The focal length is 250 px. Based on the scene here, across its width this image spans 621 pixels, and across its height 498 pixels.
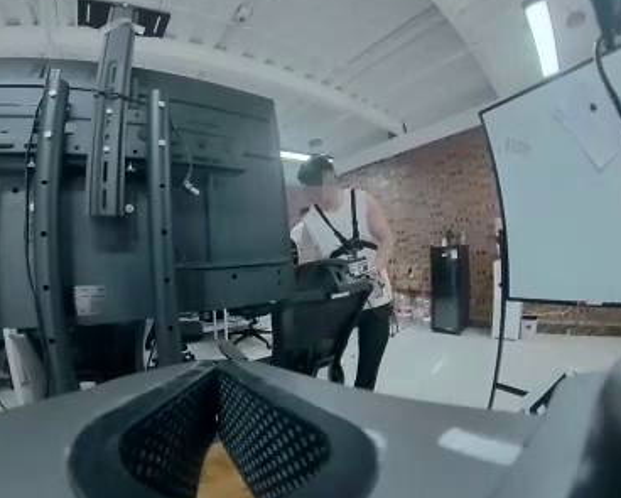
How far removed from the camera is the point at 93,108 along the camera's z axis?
0.34 metres

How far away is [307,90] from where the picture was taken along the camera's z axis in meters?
2.38

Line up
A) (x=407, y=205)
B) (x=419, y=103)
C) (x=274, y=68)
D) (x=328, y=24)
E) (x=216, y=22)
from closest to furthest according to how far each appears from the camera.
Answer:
(x=216, y=22)
(x=328, y=24)
(x=274, y=68)
(x=419, y=103)
(x=407, y=205)

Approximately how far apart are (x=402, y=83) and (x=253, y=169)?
2.83 meters

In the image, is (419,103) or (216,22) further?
(419,103)

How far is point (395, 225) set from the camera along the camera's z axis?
3.74 metres

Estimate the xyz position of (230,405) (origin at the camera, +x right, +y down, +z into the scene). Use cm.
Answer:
(-2.9, 6.7, 9.4)

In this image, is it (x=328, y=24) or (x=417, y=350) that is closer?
(x=328, y=24)

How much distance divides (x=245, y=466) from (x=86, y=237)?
51.6 cm

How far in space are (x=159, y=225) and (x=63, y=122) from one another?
0.28 meters

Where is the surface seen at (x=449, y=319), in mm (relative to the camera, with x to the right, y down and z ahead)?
(1635, 797, 2963)

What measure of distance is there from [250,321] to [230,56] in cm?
274.3

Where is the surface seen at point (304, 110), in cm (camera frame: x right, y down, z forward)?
(0.5, -163.4, 287.2)

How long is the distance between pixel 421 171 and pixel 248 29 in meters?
2.74

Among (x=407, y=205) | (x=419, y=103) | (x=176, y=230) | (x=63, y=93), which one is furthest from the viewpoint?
(x=407, y=205)

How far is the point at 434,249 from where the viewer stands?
3.16 m

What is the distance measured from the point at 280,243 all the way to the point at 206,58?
6.255 feet

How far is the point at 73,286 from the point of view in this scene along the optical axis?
13.64 inches

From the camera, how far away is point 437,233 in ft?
10.93

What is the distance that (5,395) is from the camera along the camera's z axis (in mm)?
918

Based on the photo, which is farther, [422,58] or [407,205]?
[407,205]

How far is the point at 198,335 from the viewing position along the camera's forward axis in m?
2.04

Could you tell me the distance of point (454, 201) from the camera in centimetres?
317.8
